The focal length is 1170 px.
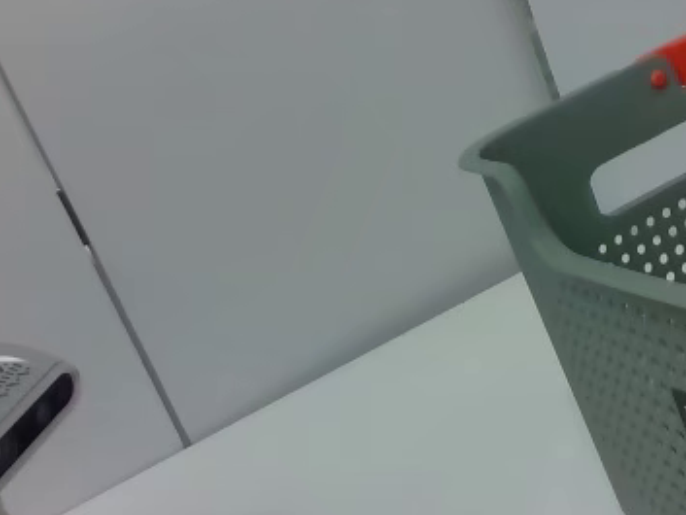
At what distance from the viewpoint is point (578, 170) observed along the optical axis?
559 millimetres

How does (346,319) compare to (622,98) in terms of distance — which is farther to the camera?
(346,319)

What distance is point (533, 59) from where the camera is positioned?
947 millimetres

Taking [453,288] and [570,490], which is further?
[453,288]

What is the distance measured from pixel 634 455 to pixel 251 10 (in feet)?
1.645

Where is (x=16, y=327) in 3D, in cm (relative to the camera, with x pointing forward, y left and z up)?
(85.3, 23.0, -4.9)

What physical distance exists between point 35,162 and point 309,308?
0.229 metres

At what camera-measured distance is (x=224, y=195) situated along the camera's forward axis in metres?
0.885

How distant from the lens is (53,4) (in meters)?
0.832

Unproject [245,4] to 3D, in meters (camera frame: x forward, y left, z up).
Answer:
(0.870, 0.071, 0.186)

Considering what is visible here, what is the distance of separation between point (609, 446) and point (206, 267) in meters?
0.439

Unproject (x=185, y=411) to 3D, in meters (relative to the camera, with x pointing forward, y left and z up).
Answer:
(0.896, 0.118, -0.115)

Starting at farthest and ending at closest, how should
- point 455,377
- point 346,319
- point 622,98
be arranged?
1. point 346,319
2. point 455,377
3. point 622,98

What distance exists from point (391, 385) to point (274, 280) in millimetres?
133

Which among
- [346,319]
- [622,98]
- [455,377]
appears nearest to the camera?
[622,98]

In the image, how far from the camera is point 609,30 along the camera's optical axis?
33.61 inches

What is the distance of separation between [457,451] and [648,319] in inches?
11.99

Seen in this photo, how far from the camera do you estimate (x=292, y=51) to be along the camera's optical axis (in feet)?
2.906

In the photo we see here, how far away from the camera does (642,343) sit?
1.394 ft

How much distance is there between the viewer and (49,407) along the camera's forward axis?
1.667 ft

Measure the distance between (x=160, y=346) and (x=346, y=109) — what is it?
228mm

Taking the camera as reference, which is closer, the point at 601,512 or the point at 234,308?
the point at 601,512

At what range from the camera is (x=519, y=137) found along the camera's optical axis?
543 mm
